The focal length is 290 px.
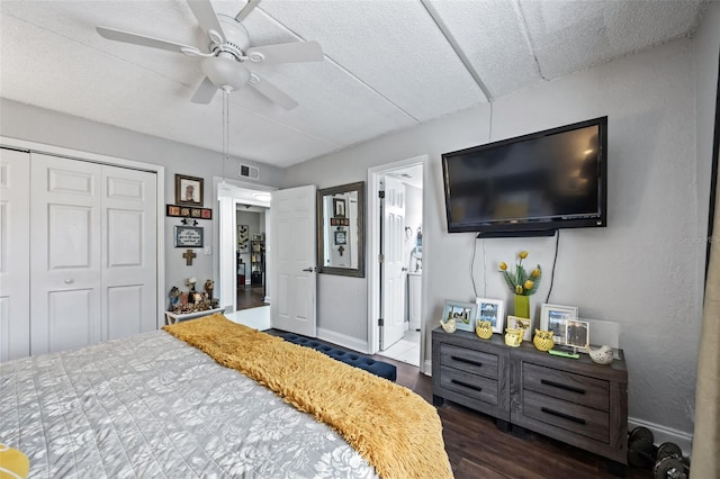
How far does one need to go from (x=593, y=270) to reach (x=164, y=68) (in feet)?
10.5

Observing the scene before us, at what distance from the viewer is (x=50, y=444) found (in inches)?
34.3

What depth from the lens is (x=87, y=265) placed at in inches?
109

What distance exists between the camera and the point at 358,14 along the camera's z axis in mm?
1500

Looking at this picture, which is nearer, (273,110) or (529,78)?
(529,78)

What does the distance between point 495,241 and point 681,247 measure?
3.37 feet

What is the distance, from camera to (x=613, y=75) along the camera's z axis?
6.22 ft

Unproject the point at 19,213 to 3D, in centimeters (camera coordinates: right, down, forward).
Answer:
(-288, -22, 244)

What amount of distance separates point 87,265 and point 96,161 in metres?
1.02

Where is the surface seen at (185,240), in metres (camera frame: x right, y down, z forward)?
(-2.04, 0.01, 3.37)

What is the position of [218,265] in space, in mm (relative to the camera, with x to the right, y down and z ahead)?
(-1787, 335, 3656)

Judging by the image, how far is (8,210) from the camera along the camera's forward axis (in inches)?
94.4

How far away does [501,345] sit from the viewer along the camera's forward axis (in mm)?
1972

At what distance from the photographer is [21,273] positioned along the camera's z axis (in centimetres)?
245

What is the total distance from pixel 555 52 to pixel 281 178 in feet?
11.6

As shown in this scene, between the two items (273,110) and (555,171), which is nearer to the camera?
(555,171)

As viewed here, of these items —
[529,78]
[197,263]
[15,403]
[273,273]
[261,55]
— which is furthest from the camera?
[273,273]

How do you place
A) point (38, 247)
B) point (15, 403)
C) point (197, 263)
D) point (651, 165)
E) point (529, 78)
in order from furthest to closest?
point (197, 263)
point (38, 247)
point (529, 78)
point (651, 165)
point (15, 403)

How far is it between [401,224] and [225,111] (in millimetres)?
2357

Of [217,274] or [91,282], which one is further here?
[217,274]

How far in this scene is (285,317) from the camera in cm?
406

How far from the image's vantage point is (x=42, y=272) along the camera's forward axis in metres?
2.54

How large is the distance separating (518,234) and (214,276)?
336 centimetres
